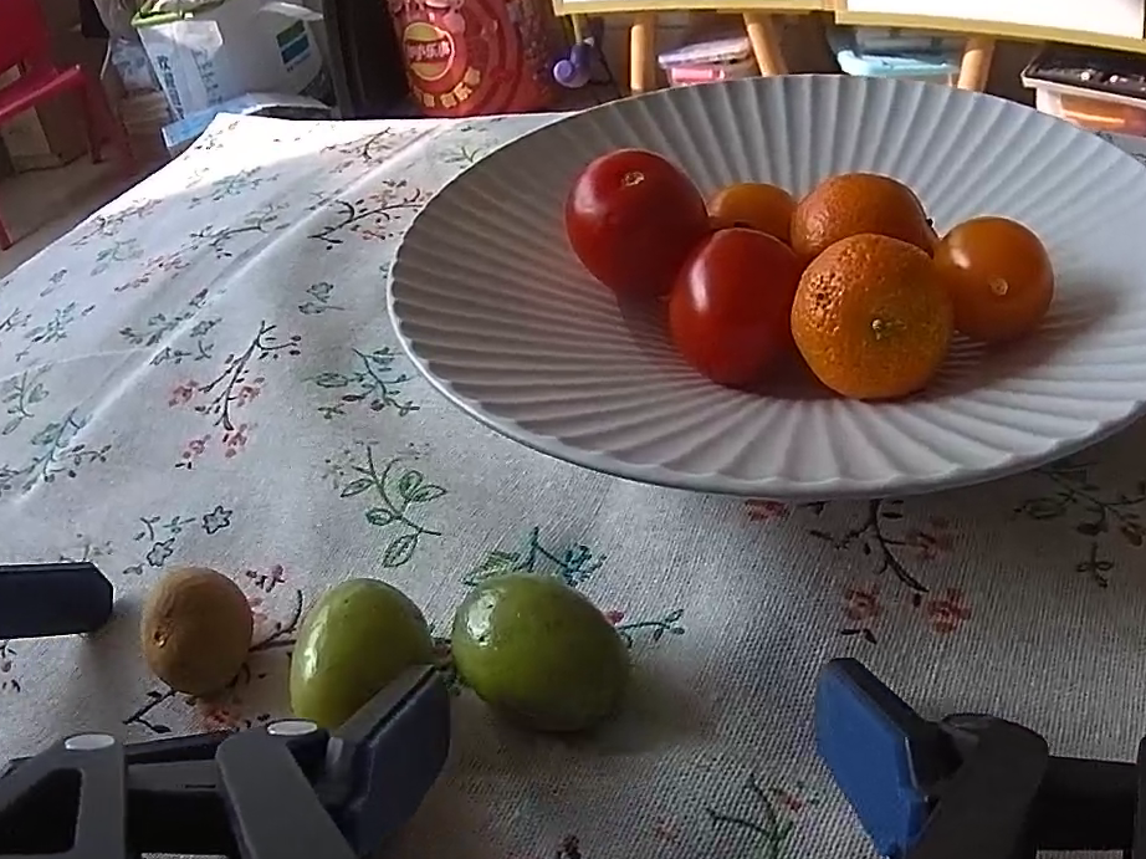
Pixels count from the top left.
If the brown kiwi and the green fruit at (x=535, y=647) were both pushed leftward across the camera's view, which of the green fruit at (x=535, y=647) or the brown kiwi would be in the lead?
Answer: the brown kiwi
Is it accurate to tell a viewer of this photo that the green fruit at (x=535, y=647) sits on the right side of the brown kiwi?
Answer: yes
